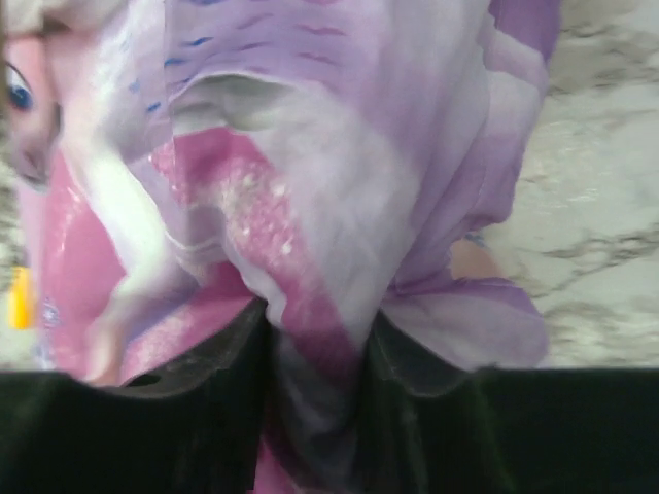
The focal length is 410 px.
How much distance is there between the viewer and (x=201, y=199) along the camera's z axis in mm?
118

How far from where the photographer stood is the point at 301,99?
0.364 feet

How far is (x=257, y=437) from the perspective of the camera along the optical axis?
0.379ft

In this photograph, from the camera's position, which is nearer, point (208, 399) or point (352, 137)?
point (208, 399)

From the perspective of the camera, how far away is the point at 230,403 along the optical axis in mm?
86

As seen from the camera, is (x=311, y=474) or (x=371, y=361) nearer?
(x=371, y=361)

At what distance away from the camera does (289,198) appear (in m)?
0.11

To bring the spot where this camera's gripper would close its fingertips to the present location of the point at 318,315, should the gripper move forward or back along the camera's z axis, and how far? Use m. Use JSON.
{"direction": "back", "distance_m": 0.042}

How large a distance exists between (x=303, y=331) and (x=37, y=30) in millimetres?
170

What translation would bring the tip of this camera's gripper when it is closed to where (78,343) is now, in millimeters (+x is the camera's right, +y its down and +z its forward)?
(-98, 19, 15)

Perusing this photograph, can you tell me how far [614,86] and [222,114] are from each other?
0.24 metres

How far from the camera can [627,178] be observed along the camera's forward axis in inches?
9.45

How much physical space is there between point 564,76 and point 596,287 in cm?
13.4

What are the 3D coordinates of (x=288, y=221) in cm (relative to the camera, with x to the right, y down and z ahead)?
(-1.2, -0.7, 10.7)

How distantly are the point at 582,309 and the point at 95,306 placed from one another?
0.885 ft

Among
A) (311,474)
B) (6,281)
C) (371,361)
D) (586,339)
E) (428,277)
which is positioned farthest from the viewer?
(6,281)

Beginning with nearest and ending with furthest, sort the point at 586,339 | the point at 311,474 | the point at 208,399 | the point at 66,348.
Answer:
the point at 208,399 → the point at 311,474 → the point at 66,348 → the point at 586,339

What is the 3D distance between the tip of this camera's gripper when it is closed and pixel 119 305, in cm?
7.3

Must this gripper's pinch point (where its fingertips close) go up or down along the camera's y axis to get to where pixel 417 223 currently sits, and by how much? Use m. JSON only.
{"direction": "up", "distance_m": 0.028}

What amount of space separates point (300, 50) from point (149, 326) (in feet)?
0.36

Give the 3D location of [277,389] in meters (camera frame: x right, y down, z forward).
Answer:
(-0.016, 0.040, 0.117)

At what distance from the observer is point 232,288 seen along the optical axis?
136 mm

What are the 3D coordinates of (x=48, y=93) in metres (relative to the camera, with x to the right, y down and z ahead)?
(-0.121, -0.067, 0.170)

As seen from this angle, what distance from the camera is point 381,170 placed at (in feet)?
0.37

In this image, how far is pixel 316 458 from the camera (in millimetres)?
116

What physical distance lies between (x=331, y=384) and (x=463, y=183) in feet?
0.27

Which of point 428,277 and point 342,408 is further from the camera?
point 428,277
